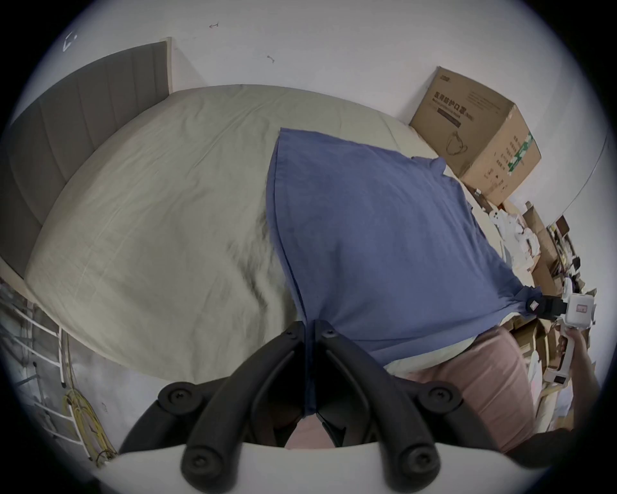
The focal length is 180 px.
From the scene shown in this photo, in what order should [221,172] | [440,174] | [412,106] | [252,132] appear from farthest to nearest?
[412,106], [440,174], [252,132], [221,172]

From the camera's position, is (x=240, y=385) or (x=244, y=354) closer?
(x=240, y=385)

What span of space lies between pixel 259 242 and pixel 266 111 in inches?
19.08

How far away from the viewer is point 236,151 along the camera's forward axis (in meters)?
0.32

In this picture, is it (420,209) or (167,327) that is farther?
(420,209)

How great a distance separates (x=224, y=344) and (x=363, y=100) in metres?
1.25

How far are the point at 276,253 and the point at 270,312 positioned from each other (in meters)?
0.07

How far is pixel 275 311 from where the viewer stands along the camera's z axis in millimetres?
190

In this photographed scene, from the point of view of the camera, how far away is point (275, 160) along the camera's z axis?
31.1cm

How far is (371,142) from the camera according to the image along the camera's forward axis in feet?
1.58

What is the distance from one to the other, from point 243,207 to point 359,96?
1.07 meters

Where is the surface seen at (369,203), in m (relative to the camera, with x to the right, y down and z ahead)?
(0.099, -0.073, 0.282)

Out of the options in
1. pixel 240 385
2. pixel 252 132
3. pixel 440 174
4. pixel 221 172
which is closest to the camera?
pixel 240 385

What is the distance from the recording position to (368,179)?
1.049 ft

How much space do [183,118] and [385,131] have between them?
739 millimetres

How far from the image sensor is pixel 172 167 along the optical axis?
0.27m

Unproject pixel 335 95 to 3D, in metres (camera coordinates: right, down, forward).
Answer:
(0.153, -0.872, 0.798)

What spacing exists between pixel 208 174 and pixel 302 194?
0.17 m

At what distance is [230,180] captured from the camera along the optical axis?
27.2 cm

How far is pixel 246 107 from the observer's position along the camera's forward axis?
18.28 inches

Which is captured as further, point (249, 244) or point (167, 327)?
point (249, 244)

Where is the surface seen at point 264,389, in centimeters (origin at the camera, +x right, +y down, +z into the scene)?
(-1.6, 5.2, 5.3)

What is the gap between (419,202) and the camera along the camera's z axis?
336 millimetres
